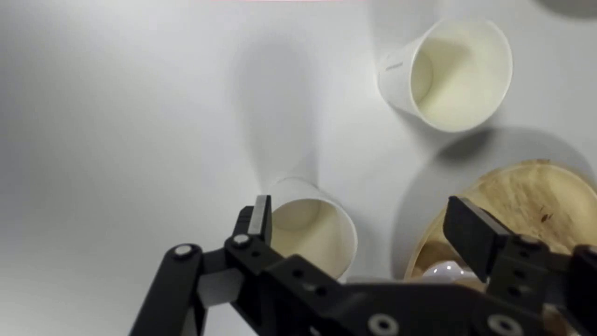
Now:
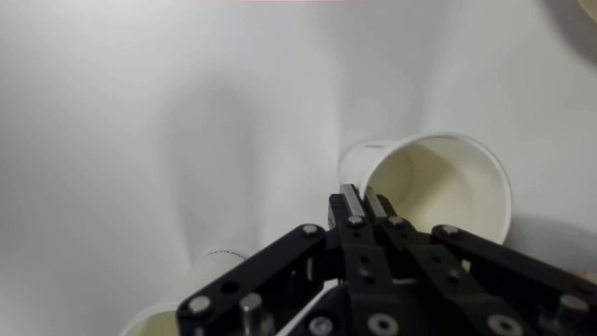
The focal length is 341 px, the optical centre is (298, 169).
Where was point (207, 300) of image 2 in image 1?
on the gripper
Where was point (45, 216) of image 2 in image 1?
[133, 165]
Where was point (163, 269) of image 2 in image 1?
[237, 201]
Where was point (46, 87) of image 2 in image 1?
[129, 51]
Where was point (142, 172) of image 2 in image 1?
[217, 119]
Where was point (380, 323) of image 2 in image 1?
on the gripper
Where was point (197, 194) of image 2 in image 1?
[262, 134]
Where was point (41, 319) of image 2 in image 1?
[133, 257]
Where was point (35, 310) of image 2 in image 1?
[128, 249]
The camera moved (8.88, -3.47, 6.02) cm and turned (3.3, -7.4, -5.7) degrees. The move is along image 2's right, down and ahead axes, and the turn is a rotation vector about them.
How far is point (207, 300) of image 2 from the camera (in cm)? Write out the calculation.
Same point in image 1: it moves with the camera, so can't triangulate
Estimated depth ≈ 8.6 cm
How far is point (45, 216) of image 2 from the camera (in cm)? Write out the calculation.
Same point in image 1: (133, 165)
Lens distortion: small
Corrected for the turn = (133, 165) rotated by (-3.3, 7.4, 5.7) degrees = (185, 171)
Shift in x = 185 − 45 = 140 px
Pixels from centre = 185 − 298 = -113 px
Depth = (focal length × move right − pixels from centre × move ahead) ÷ shift = (341 × 8.88 − (-113) × 6.02) ÷ 140 = (3028.08 − (-680.26)) ÷ 140 = 3708.34 ÷ 140 = 26.5 cm
